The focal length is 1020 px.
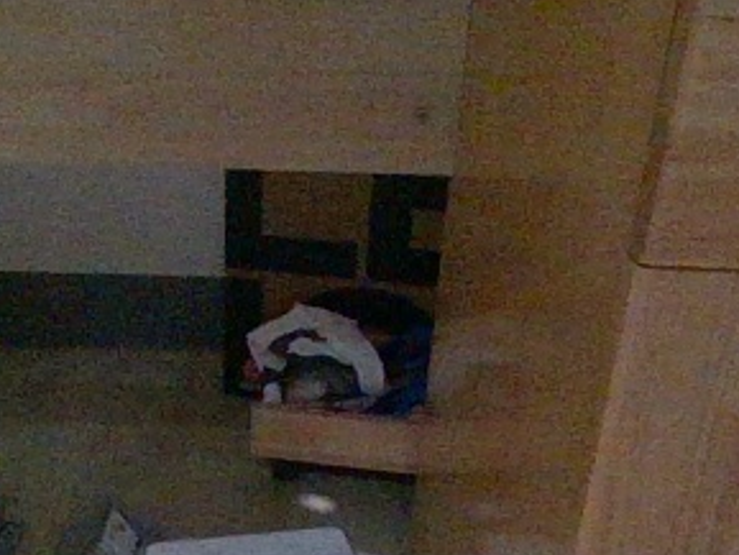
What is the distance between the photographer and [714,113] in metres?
0.40

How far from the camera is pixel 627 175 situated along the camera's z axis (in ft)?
1.48

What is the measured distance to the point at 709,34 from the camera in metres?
0.39

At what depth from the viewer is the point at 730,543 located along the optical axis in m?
0.49

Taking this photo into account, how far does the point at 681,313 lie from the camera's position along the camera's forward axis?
43.8cm

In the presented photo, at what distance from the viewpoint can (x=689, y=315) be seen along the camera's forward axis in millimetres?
439

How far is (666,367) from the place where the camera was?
449 mm

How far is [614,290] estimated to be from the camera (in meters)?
0.46
